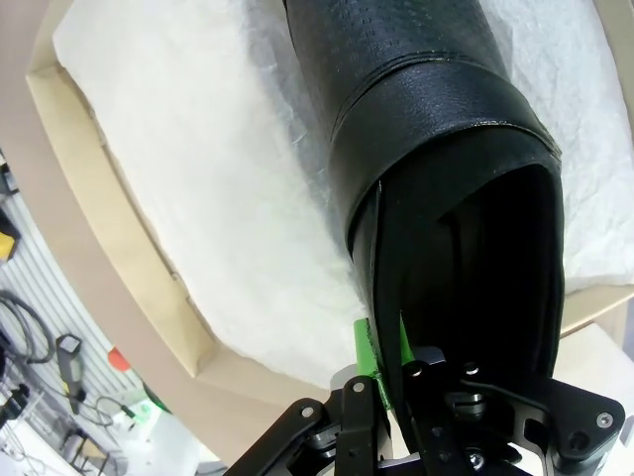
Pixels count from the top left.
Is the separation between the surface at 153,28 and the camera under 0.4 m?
Yes
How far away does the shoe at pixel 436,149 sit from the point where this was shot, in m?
~0.084 m
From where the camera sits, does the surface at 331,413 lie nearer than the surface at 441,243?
Yes
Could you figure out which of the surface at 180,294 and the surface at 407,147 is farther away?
The surface at 180,294
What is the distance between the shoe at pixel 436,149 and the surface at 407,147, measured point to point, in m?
~0.007 m
